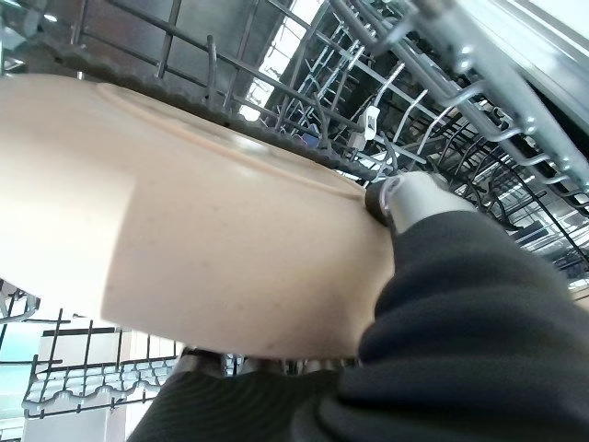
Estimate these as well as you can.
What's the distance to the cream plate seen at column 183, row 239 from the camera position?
Roughly 3.1 in.

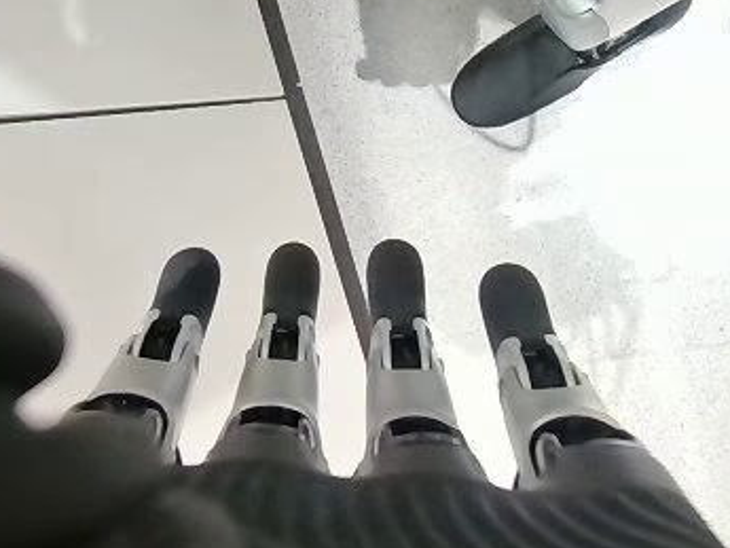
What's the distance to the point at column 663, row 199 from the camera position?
Roughly 20.5 in.

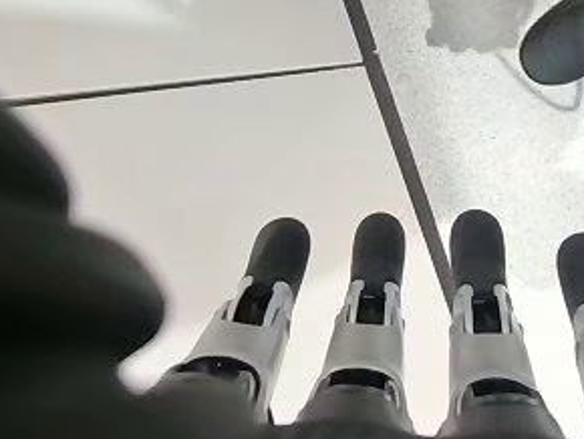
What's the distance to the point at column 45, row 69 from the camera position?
Roughly 10.5 in.

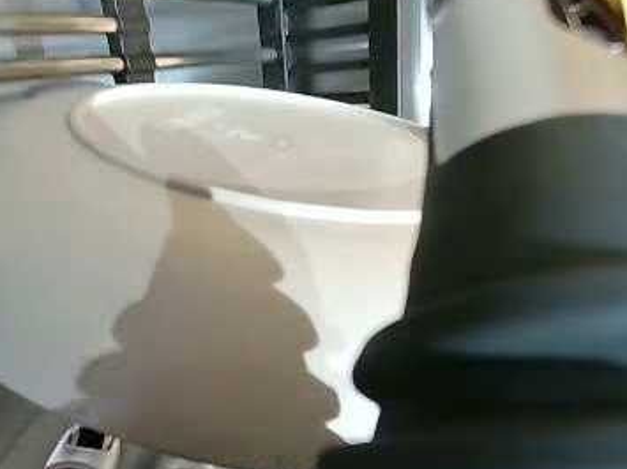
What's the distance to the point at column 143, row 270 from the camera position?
Roughly 3.4 in.

